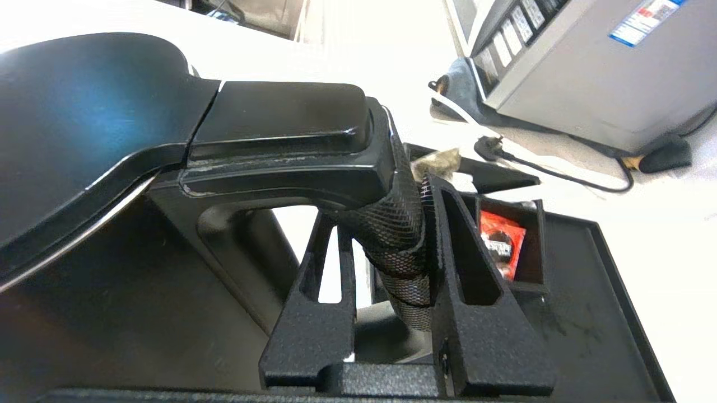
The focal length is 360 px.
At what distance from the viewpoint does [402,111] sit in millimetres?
534

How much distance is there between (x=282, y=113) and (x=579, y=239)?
52.1 centimetres

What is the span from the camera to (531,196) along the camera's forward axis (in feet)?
1.28

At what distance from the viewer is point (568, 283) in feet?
1.47

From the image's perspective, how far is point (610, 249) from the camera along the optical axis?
1.606ft

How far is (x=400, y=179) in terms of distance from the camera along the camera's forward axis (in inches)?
3.93

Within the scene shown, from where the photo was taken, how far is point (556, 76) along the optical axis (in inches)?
19.16

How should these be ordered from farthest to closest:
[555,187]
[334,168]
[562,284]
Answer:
[555,187] → [562,284] → [334,168]

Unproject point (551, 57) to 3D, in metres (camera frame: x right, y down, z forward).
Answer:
(0.245, -0.187, 0.459)

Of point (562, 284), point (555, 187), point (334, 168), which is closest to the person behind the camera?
point (334, 168)

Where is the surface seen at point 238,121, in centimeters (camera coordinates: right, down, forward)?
(-3.1, -2.1, 9.2)

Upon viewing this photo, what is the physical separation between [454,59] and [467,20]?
2.61 inches

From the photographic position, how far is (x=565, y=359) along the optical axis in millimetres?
393

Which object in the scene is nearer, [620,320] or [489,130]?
[620,320]

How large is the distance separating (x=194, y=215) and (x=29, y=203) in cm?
3.2

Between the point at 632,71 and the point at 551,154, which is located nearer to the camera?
the point at 632,71

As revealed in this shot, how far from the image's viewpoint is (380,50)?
0.62 meters

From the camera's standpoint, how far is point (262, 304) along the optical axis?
127 mm

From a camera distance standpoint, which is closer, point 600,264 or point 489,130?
point 600,264

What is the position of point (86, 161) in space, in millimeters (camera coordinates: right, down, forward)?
(-62, -9, 81)

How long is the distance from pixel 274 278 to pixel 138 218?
0.05 metres

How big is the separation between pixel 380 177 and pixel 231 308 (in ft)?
0.23

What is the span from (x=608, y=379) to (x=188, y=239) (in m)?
0.48
